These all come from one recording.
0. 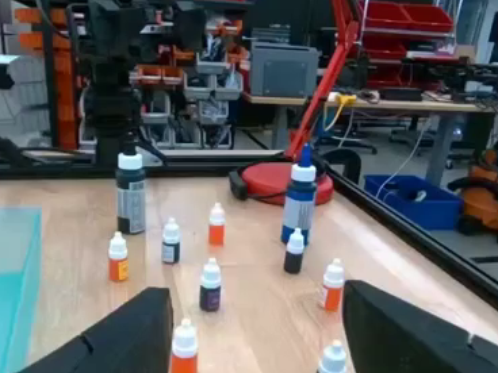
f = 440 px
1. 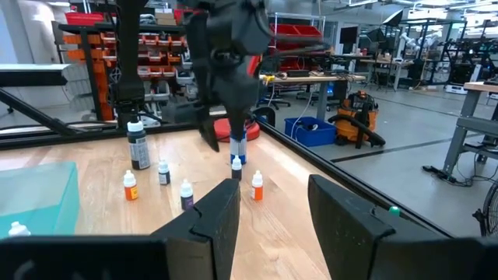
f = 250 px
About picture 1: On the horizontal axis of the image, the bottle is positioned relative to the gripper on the left.
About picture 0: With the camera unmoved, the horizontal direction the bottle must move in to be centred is left.
